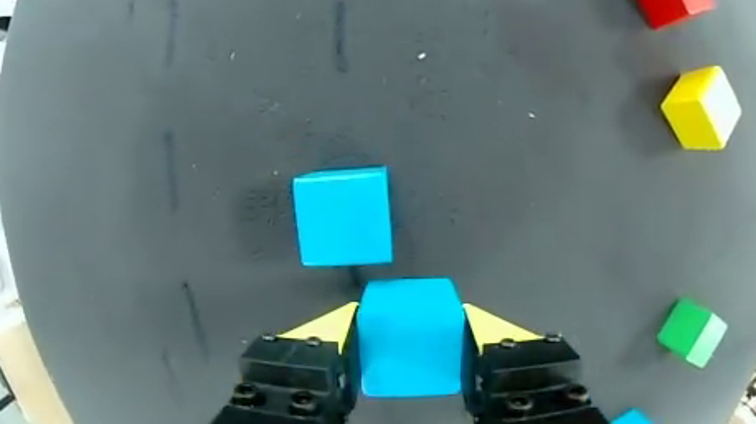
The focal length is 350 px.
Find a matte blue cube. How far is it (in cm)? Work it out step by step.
Location: (340, 203)
Endpoints: (338, 170), (346, 267)
Size in the image = sqrt((346 - 338)**2 + (267 - 170)**2) = 97 px
Physical size ~ 3.2 cm
Distance from the camera = focal length * physical size / size in the image = 350 * 3.2 / 97 = 11.5 cm
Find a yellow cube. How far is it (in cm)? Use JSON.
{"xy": [700, 108], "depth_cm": 11.6}
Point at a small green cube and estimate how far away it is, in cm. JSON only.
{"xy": [685, 334], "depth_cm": 13.5}
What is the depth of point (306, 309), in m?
0.14
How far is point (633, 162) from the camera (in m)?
0.14
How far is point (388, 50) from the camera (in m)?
0.14
